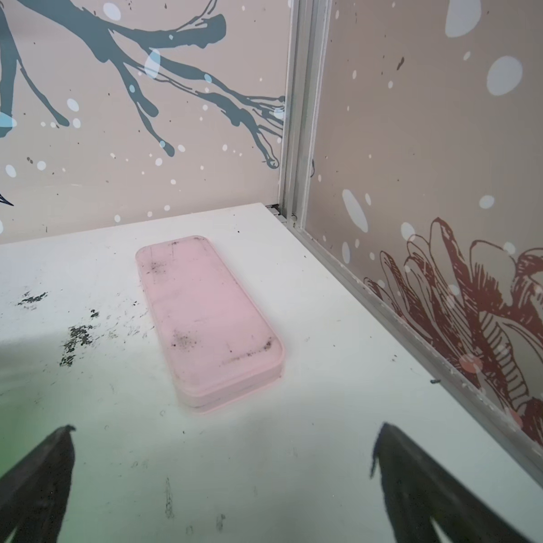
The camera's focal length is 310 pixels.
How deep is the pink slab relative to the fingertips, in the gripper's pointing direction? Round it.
Around 15 cm to go.
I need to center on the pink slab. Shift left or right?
From what I can see, left.
